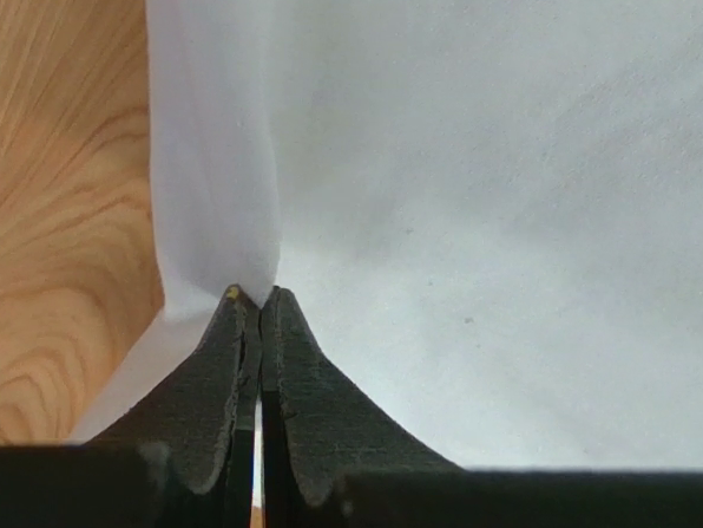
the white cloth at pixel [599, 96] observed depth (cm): 13.7
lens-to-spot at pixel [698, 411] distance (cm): 19.1
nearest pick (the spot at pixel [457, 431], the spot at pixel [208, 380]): spot at pixel [208, 380]
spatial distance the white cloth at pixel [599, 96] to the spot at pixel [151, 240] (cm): 9.7
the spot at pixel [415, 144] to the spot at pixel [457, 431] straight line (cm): 9.0
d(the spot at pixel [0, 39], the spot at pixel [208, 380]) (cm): 8.6
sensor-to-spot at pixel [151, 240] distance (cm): 17.0
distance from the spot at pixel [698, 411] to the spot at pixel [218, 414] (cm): 14.4
